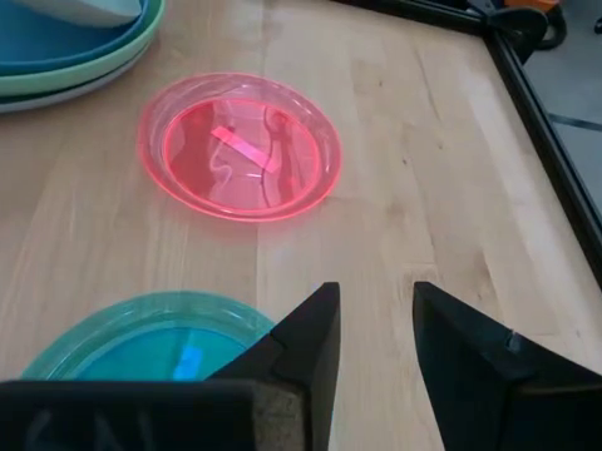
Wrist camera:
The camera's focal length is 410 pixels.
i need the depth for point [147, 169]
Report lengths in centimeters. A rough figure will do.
30 centimeters.

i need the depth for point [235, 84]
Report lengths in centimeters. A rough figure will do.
37 centimeters.

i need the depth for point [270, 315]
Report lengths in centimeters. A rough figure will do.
26 centimeters.

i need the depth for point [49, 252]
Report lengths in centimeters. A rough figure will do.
26 centimeters.

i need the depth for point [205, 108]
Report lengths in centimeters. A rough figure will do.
35 centimeters.

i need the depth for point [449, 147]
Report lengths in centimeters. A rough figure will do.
40 centimeters.

